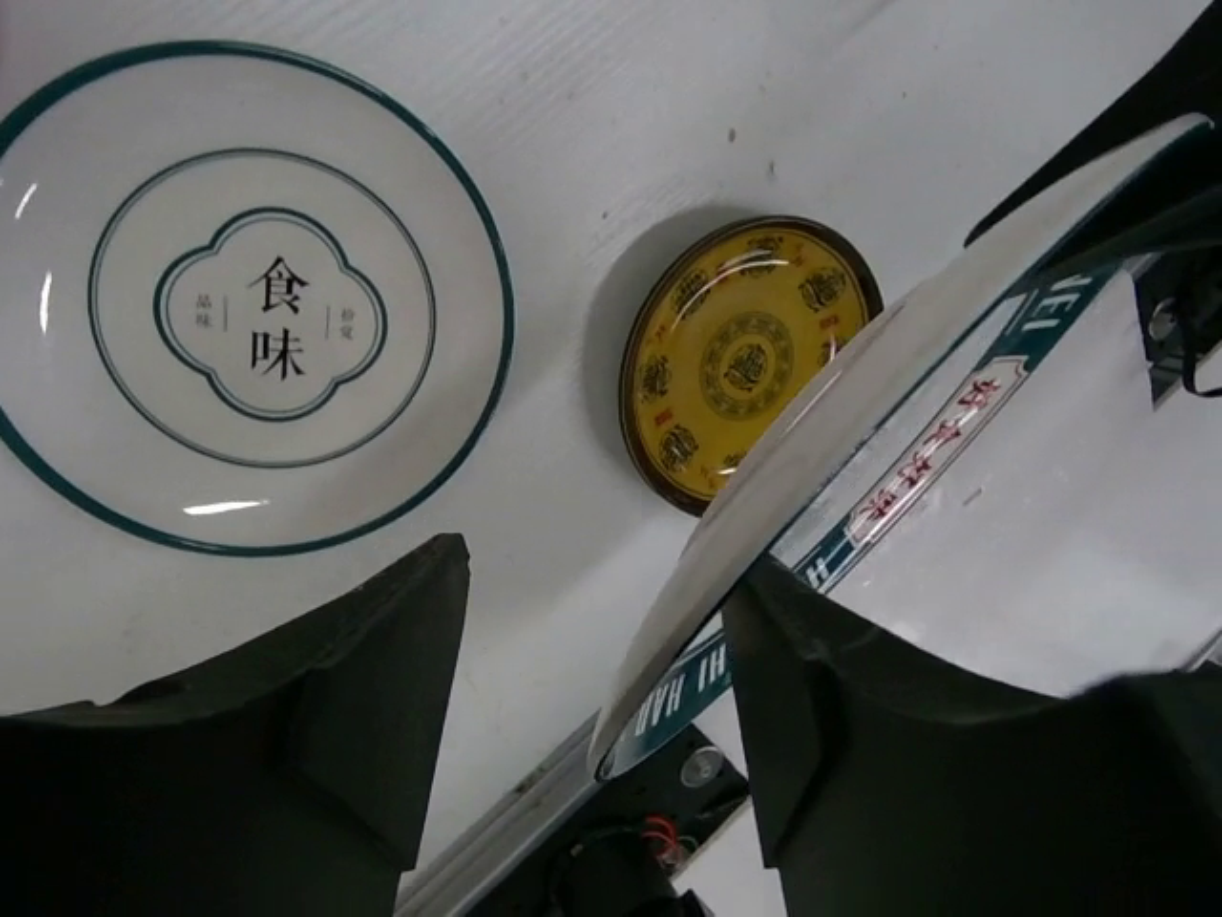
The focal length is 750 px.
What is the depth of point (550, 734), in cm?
41.2
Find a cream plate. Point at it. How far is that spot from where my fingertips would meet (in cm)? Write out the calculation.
Where the fingertips would meet: pixel (587, 550), depth ≈ 14.9 cm
Cream plate: pixel (256, 319), depth ≈ 27.2 cm
Ahead = object depth - fingertip depth = 27.2 - 14.9 = 12.3 cm
Right of the fingertips ≈ -12.6 cm
Down from the fingertips ≈ -7.1 cm
Straight-line distance = sqrt(ahead^2 + right^2 + down^2) = sqrt(12.3^2 + (-12.6)^2 + (-7.1)^2) = 19.0 cm
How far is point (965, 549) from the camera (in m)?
0.510
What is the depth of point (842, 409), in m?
0.131
